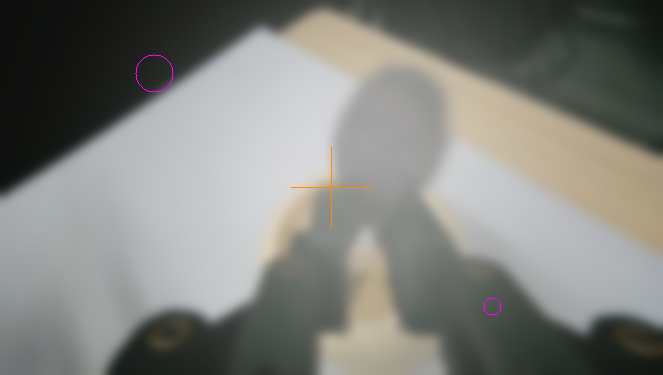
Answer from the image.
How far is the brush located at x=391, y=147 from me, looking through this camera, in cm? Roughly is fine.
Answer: 7
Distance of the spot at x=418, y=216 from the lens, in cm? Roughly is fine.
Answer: 8
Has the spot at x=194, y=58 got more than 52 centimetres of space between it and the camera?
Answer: Yep
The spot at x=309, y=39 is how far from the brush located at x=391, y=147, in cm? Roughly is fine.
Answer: 45
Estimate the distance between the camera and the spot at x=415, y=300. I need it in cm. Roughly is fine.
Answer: 8
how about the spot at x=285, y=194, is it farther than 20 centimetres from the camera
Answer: Yep
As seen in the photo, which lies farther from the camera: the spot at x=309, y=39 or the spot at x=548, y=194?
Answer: spot at x=309, y=39
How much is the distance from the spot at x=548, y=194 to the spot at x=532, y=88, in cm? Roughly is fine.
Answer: 118
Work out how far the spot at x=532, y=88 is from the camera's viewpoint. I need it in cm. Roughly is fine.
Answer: 123
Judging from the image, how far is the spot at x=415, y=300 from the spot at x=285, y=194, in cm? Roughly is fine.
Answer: 24
